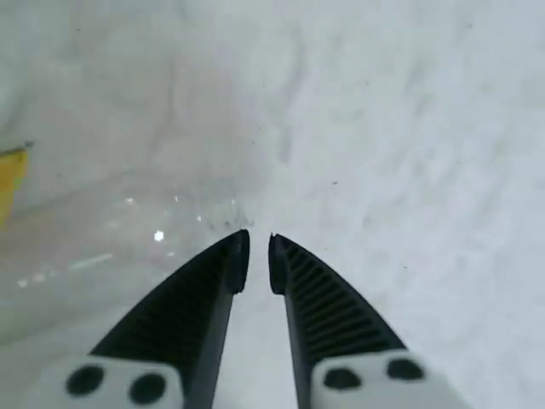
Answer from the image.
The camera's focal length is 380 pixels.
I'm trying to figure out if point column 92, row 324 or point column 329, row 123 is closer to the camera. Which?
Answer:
Between point column 92, row 324 and point column 329, row 123, the one that comes first in depth is point column 329, row 123.
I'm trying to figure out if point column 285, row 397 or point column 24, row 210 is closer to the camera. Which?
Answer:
Between point column 285, row 397 and point column 24, row 210, the one that comes first in depth is point column 24, row 210.
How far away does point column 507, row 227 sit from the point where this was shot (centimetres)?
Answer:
Point column 507, row 227 appears at a camera distance of 14.7 cm.
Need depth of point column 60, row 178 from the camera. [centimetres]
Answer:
Measured from the camera, point column 60, row 178 is 14.4 cm away.
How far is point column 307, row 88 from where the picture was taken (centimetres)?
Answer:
From the viewpoint of this photo, point column 307, row 88 is 13.2 cm away.
